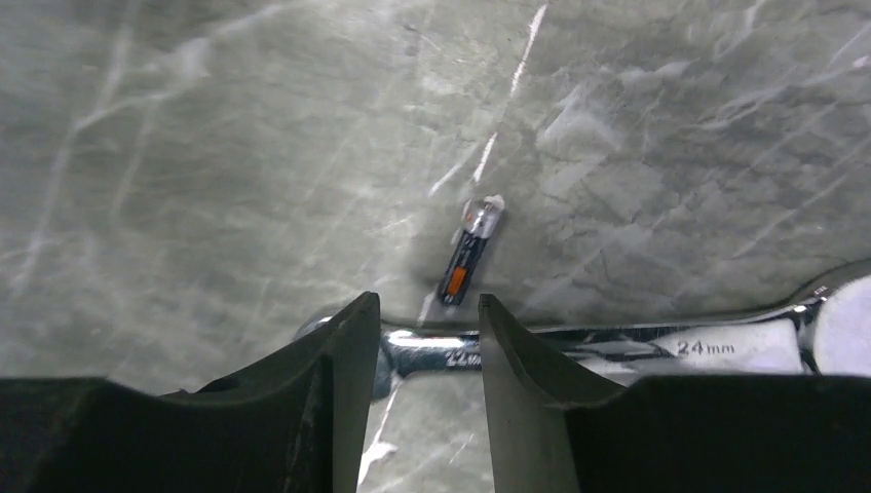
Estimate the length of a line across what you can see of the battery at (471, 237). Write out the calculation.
Physical size ≈ 4.3 cm
Edge pixels: (442, 303), (491, 196)
Size in the image = √((491 − 442)² + (303 − 196)²) = 118 px
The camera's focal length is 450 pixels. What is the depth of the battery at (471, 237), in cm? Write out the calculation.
Depth = focal length × physical size / size in the image = 450 × 4.3 / 118 = 16.4 cm
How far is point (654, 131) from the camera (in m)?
0.134
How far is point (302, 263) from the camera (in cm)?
17.7
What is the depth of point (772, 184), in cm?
13.1
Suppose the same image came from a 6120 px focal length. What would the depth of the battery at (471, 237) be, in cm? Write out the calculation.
Depth = focal length × physical size / size in the image = 6120 × 4.3 / 118 = 223.0 cm
